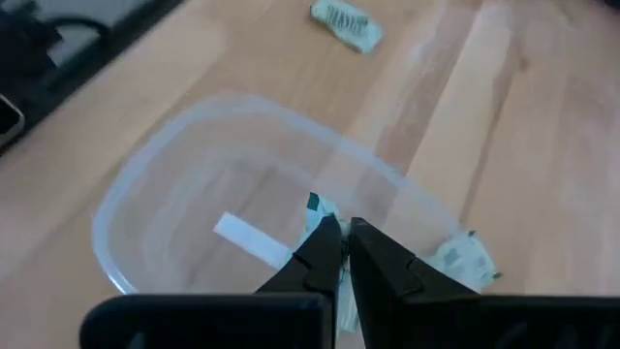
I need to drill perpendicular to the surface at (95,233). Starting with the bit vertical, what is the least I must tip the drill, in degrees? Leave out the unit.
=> 0
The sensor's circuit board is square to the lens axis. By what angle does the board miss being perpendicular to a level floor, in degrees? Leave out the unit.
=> 65
